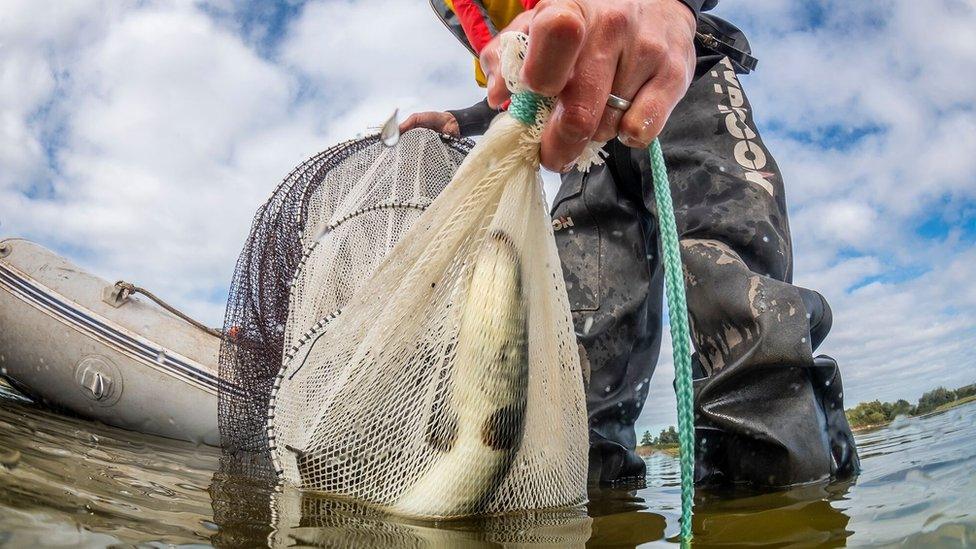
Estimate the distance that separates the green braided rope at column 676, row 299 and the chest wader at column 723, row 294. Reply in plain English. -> Around 41.7 centimetres.
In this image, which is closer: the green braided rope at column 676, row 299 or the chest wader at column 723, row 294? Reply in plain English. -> It's the green braided rope.
